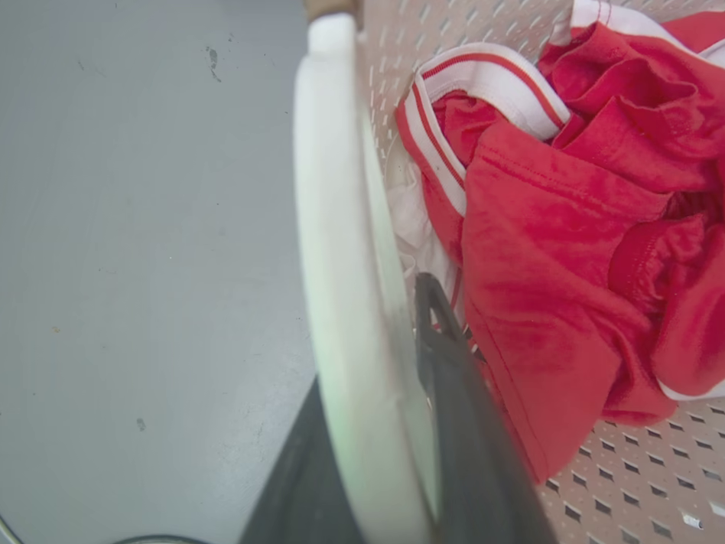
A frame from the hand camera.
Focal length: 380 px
What depth would a depth sensor at the camera report for the point at [285, 174]?
approximately 17.1 inches
does the point at [0, 168] sit further than 30 inches away from the lens
(Y/N)
N
what is distance of the point at [224, 154] to the camera
approximately 17.3 inches
